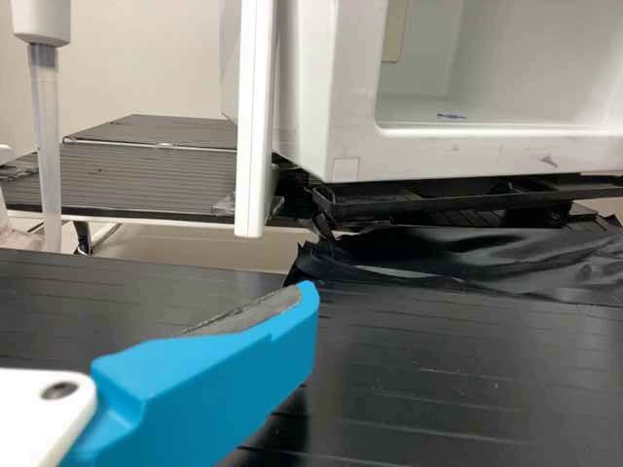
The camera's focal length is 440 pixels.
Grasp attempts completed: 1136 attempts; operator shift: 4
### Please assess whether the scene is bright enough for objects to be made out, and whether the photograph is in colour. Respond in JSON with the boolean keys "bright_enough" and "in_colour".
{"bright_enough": true, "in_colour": true}

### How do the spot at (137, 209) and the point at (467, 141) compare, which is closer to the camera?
the point at (467, 141)

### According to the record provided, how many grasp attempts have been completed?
1136 attempts

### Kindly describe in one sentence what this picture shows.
A blue gripper finger extends over a black, ridged surface, with an open white appliance resembling a microwave oven raised behind it.

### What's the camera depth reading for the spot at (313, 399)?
about 19.8 centimetres

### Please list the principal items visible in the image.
Blue gripper finger, open white appliance, black ridged surfaces, black plastic-like sheeting

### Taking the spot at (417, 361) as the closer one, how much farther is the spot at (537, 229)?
about 13.4 centimetres

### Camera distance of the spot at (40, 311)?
about 24.4 centimetres

